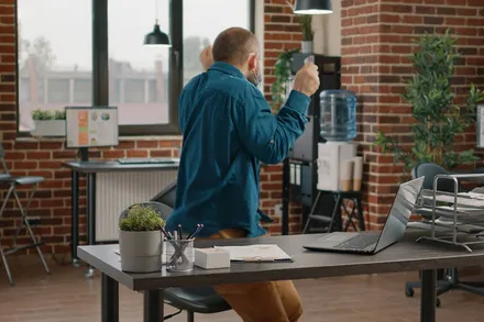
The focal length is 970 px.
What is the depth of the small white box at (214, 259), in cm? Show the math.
Edge pixels: (194, 259), (230, 257)
Real span ≈ 10.9 cm
Span in pixels = √((230 - 194)² + (259 - 257)²) = 36 px
Depth = focal length × real span / span in pixels = 970 × 10.9 / 36 = 293.7 cm
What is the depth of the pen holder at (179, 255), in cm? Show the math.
Edge pixels: (177, 239), (177, 272)
Real span ≈ 9.8 cm
Span in pixels = 272 - 239 = 33 px
Depth = focal length × real span / span in pixels = 970 × 9.8 / 33 = 288.1 cm
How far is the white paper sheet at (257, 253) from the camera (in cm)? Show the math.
Edge pixels: (215, 246), (291, 259)
Real span ≈ 25.1 cm
Span in pixels = √((291 - 215)² + (259 - 246)²) = 77 px
Depth = focal length × real span / span in pixels = 970 × 25.1 / 77 = 316.2 cm
